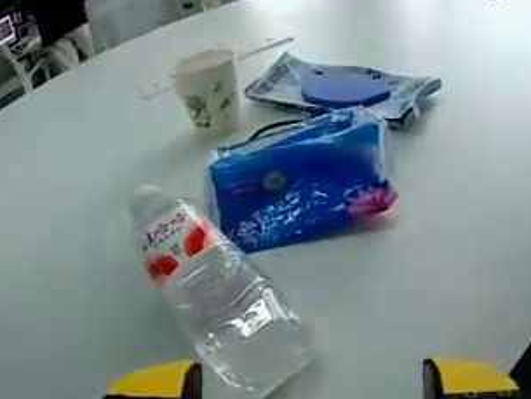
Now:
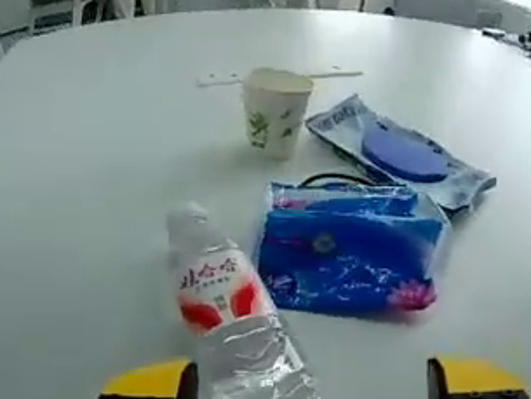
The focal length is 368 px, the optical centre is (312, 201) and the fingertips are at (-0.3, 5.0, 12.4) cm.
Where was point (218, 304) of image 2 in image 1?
[173, 251]
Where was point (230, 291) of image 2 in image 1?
[183, 237]
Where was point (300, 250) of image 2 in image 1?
[254, 194]
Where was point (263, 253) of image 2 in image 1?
[221, 209]
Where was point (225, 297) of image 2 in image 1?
[179, 243]
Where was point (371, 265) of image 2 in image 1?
[325, 186]
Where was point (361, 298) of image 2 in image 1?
[321, 218]
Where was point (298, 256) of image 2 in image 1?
[254, 200]
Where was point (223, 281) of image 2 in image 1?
[176, 231]
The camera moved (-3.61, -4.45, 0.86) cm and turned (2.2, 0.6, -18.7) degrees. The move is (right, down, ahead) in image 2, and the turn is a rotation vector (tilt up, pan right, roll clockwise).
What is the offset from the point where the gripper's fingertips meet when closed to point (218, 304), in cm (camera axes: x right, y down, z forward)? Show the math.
In image 1: (173, 251)
Lens distortion: small
Corrected for the turn = (173, 251) rotated by (-2.2, -0.6, 18.7) degrees = (157, 217)
Parallax in y = 217 - 304 = -87 px
Pixels from centre = 217 - 201 = 16 px
Depth = (focal length * move down - pixels from centre * move ahead) / parallax = (368 * (-4.45) - 16 * 0.86) / (-87) = (-1637.6 - 13.76) / (-87) = -1651.36 / (-87) = 19.0 cm
Right of the camera: about -5.1 cm
Down from the camera: about 5.6 cm
Offset = (right, down, depth) - fingertips = (-5.1, 5.6, 19.0) - (-0.3, 5.0, 12.4) = (-4.8, 0.6, 6.6) cm
Would the fingertips close on that exact spot? no
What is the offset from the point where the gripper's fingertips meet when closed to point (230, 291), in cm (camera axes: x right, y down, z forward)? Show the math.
In image 1: (183, 237)
Lens distortion: small
Corrected for the turn = (183, 237) rotated by (-2.2, -0.6, 18.7) degrees = (171, 207)
Parallax in y = 207 - 291 = -84 px
Pixels from centre = 207 - 201 = 6 px
Depth = (focal length * move down - pixels from centre * move ahead) / parallax = (368 * (-4.45) - 6 * 0.86) / (-84) = (-1637.6 - 5.16) / (-84) = -1642.76 / (-84) = 19.6 cm
Right of the camera: about -4.5 cm
Down from the camera: about 5.0 cm
Offset = (right, down, depth) - fingertips = (-4.5, 5.0, 19.6) - (-0.3, 5.0, 12.4) = (-4.2, 0.0, 7.2) cm
Would the fingertips close on that exact spot? no
